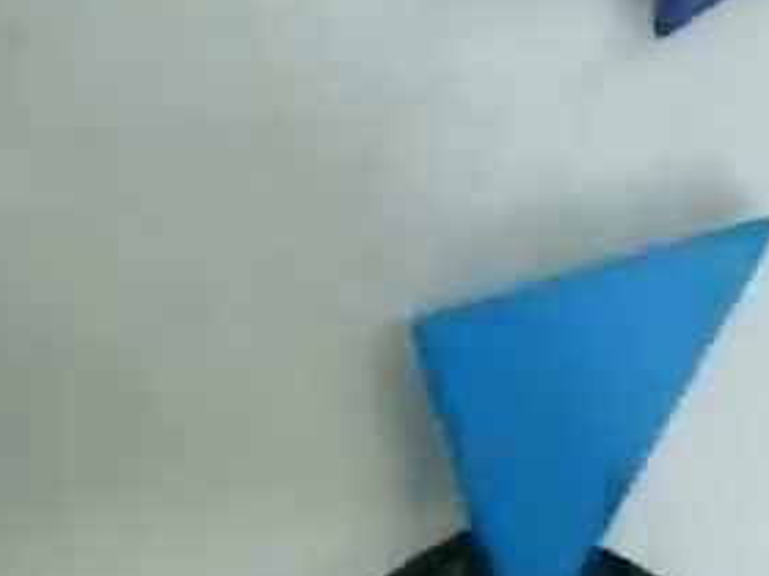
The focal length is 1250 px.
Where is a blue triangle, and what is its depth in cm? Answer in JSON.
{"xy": [555, 378], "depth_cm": 11.9}
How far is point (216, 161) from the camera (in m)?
0.123
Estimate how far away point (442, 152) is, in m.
0.123
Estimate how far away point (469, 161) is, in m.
0.123
